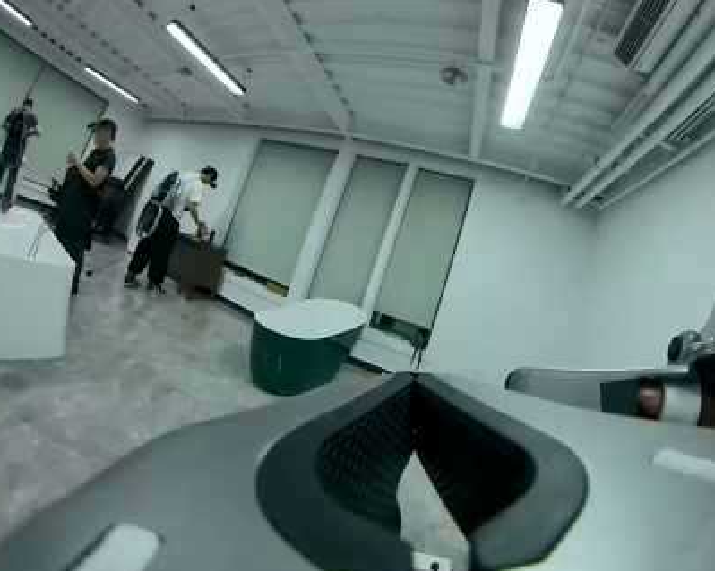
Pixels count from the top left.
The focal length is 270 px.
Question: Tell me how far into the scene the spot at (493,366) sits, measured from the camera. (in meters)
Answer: Close to 2.667 m.

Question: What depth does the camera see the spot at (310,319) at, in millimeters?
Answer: Depth: 2724 mm.

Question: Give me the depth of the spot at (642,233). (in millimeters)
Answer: Estimated at 1424 mm.

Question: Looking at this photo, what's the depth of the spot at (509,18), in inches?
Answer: Estimated at 40.5 in.

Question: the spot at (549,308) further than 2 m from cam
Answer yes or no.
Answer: Yes

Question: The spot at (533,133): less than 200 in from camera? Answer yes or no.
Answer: Yes

